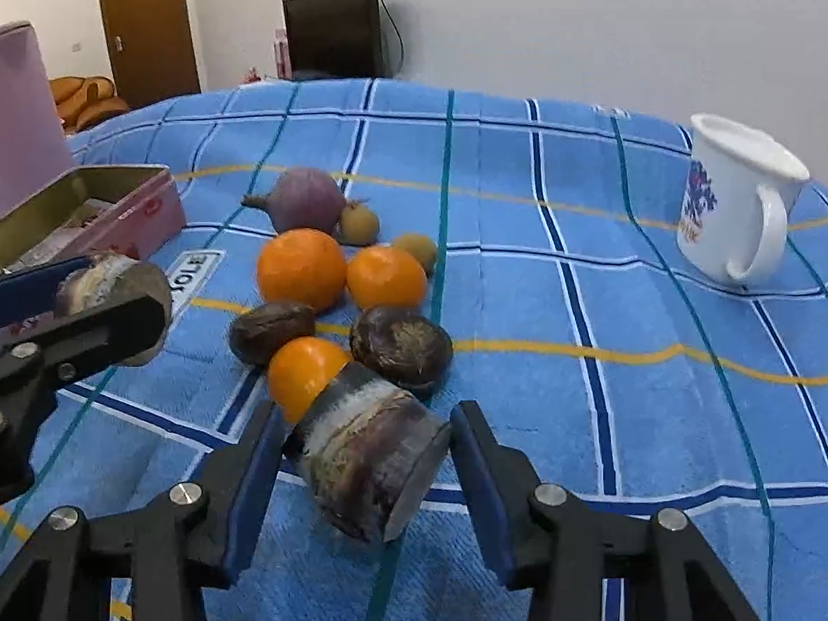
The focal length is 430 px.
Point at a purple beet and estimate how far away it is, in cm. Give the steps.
Pixel: (307, 198)
Edges: (242, 199), (345, 200)
Span in pixels = √((345 − 242)² + (200 − 199)²) = 103 px
Actual span ≈ 6.5 cm
Distance = focal length × actual span / span in pixels = 430 × 6.5 / 103 = 27.1 cm
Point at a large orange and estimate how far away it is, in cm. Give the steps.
Pixel: (302, 265)
Edges: (257, 258), (346, 276)
Span in pixels = √((346 − 257)² + (276 − 258)²) = 91 px
Actual span ≈ 4.6 cm
Distance = focal length × actual span / span in pixels = 430 × 4.6 / 91 = 21.7 cm
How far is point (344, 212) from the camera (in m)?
0.27
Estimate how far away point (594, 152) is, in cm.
30.5
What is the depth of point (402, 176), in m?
0.33
